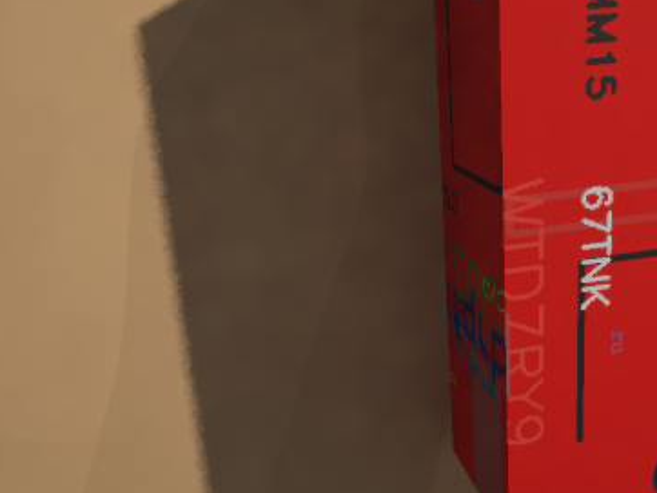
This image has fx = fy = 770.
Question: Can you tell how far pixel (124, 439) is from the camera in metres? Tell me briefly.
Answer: Close to 0.180 m.

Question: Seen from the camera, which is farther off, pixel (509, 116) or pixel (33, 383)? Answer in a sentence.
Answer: Pixel (33, 383), it's more distant.

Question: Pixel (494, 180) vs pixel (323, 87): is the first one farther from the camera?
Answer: No.

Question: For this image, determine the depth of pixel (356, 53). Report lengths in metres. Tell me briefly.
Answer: Maybe 0.165 m.

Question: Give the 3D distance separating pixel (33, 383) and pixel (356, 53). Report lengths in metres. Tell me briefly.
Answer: 0.102 m or so.

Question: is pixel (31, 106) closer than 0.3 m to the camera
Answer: Yes.

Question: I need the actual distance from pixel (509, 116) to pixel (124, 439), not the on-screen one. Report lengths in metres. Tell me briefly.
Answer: Straight line: 0.114 m.

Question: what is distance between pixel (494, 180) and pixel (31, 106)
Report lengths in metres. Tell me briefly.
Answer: About 0.094 m apart.

